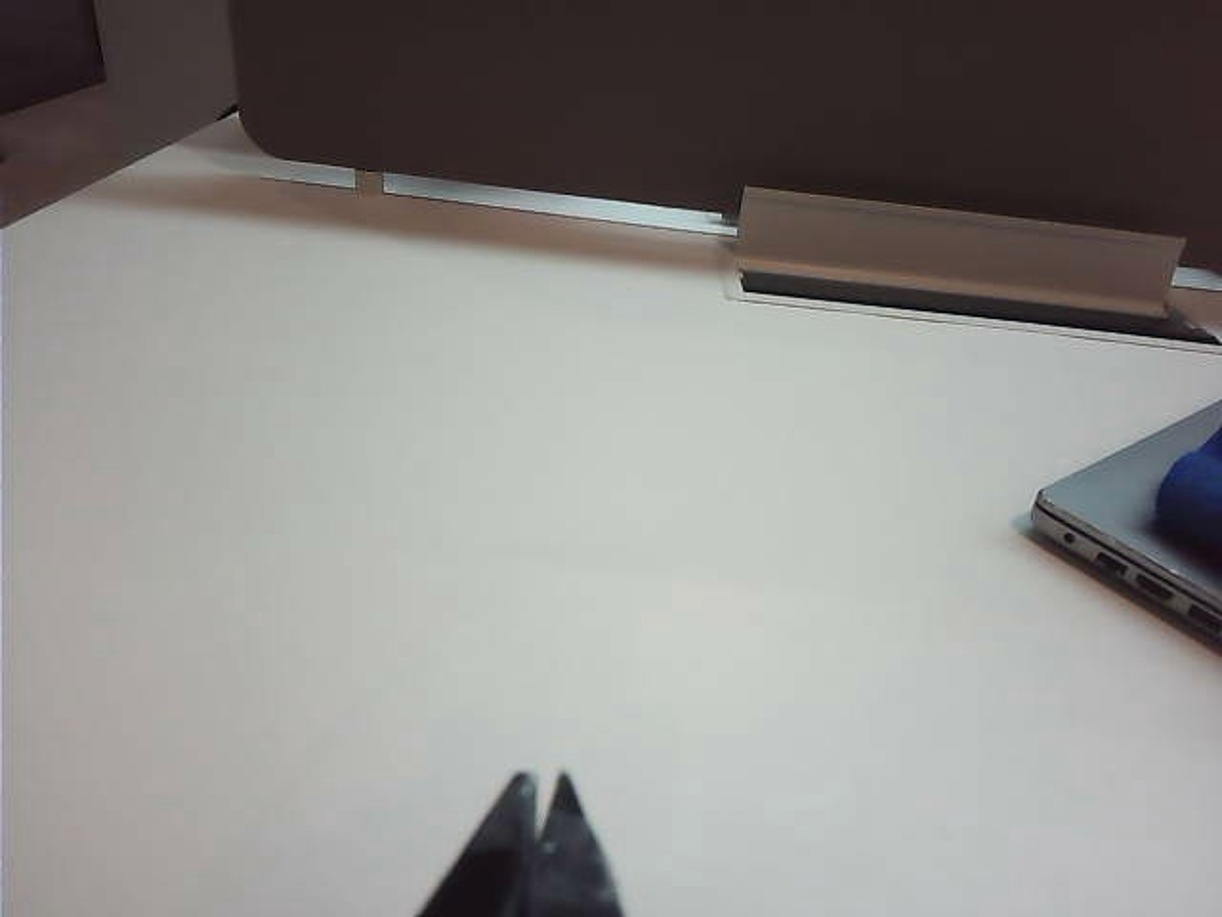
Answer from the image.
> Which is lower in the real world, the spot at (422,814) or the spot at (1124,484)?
the spot at (422,814)
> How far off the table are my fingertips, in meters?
approx. 0.143 meters
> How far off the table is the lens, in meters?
approx. 0.225 meters
